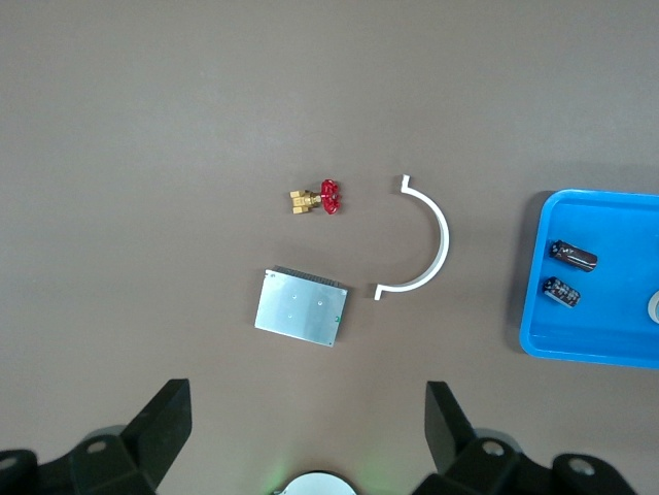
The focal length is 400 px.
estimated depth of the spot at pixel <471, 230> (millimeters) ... 622
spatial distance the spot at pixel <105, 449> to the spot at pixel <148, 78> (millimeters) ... 640
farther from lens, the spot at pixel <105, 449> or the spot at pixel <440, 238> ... spot at pixel <440, 238>
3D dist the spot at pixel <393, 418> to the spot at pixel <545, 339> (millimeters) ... 284
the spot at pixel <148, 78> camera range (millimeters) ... 611
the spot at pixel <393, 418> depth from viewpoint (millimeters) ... 692
